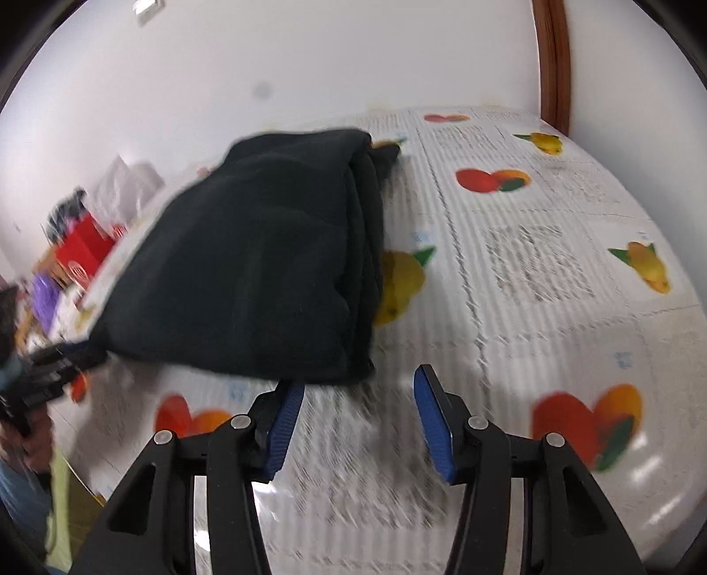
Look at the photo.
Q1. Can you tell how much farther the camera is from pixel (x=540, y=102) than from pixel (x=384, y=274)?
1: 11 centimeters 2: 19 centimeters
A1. 2

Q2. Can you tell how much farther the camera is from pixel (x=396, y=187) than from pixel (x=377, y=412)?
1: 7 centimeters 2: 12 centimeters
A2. 2

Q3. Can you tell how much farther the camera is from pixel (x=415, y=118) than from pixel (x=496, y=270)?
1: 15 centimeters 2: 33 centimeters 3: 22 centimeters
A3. 3

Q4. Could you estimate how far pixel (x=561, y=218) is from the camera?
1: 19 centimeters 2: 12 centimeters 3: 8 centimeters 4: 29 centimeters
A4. 1

